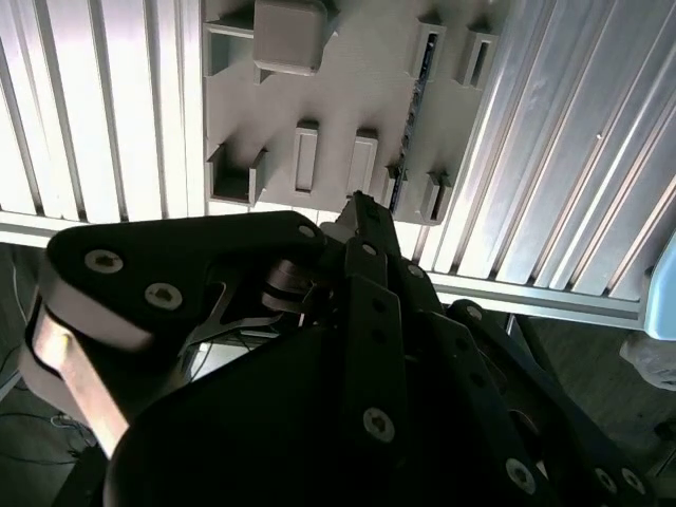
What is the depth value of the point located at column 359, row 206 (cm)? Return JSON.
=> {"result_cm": 16.0}
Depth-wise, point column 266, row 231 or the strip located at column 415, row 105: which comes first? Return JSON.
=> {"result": "point column 266, row 231"}
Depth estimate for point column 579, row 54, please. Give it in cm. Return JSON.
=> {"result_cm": 30.1}
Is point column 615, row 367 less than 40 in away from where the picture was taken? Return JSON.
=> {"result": false}
